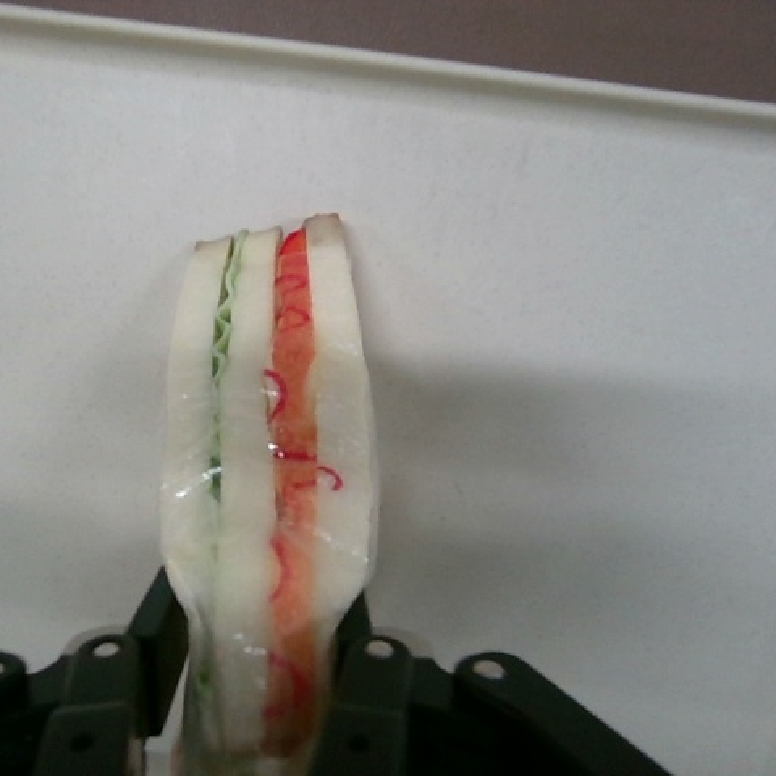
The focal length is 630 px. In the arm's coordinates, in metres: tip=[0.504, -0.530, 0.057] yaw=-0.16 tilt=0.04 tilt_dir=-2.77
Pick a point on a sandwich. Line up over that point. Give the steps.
Sandwich: at (269, 487)
Spot straight below the gripper: (263, 597)
Gap right in the picture ≈ 0.005 m
Gap up in the picture ≈ 0.038 m
Picture right, in the arm's axes = (cos(yaw), sin(yaw)) = (cos(-0.16), sin(-0.16)) = (0.987, -0.159)
Picture up, in the arm's axes = (-sin(yaw), cos(yaw)) = (0.159, 0.987)
Move = gap right × picture right + gap up × picture up = 0.005 × (0.987, -0.159) + 0.038 × (0.159, 0.987) = (0.011, 0.037) m
Target = tip + move = (0.504, -0.530) + (0.011, 0.037) = (0.515, -0.493) m
Length of the move = √(0.011² + 0.037²) = 0.039 m
Already lined up (within 0.02 m)? 0.039 ≥ 0.02, so no
